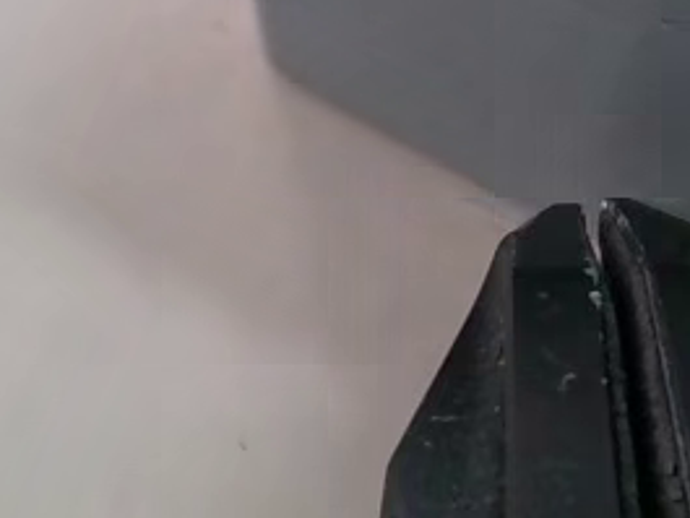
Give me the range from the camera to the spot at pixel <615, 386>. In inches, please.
2.6 in

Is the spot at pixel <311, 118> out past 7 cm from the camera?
Yes

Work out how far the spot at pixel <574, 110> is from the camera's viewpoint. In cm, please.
9.5 cm

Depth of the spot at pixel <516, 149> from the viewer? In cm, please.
10.7 cm

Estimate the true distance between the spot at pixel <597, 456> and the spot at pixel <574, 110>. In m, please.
0.043 m

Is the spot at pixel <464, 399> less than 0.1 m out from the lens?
Yes

